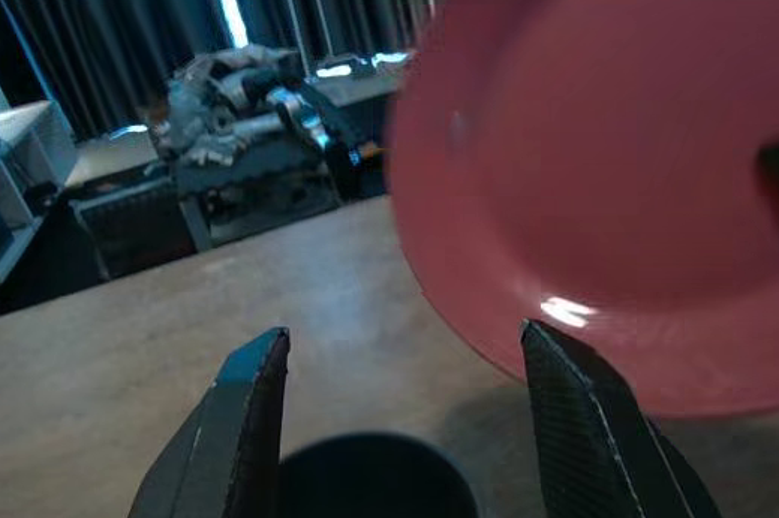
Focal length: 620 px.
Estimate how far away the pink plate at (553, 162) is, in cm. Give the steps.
Real span ≈ 13.3 cm
Edges: (391, 162), (754, 162)
Apparent span = 754 - 391 = 363 px
Distance = focal length * real span / apparent span = 620 * 13.3 / 363 = 22.7 cm
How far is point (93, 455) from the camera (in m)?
0.363
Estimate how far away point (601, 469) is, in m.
0.075
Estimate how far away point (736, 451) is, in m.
0.257
